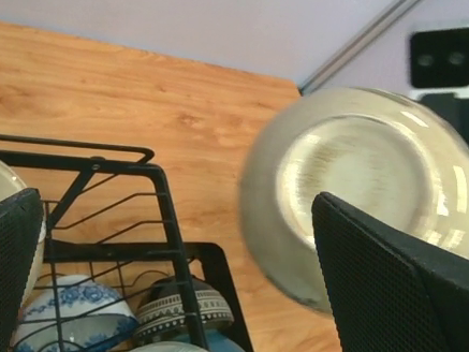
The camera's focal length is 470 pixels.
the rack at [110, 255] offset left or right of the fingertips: 8.0 centimetres to the left
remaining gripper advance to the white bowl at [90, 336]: 6.3 centimetres
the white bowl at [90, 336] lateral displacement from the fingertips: 8.7 centimetres to the left
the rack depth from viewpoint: 54.1 centimetres
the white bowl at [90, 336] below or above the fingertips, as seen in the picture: below
